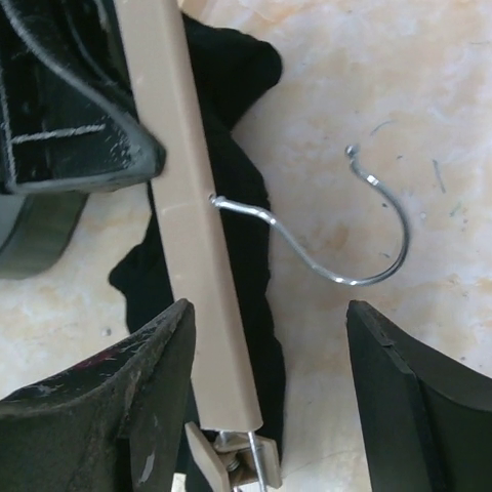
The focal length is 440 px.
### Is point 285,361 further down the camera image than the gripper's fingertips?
Yes.

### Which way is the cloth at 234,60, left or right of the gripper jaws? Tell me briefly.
I'd say left.

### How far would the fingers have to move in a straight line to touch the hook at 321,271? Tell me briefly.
15 cm, roughly.

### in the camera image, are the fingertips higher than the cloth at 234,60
No.

